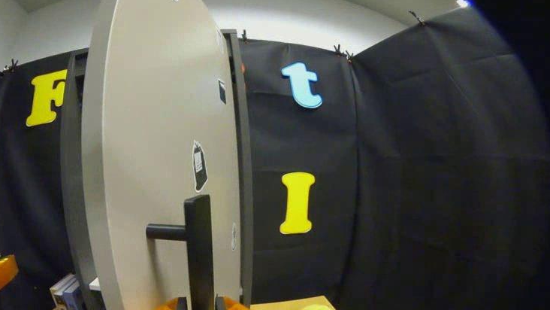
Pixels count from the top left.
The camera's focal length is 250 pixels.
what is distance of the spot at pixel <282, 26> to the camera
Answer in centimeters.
129.8 cm
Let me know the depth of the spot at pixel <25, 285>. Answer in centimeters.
50.3 cm
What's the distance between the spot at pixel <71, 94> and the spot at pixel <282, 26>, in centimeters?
129.2 cm
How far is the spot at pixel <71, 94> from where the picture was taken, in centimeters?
36.0 cm
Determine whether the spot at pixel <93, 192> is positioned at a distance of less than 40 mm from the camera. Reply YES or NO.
NO
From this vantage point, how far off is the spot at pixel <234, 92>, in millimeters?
467 mm
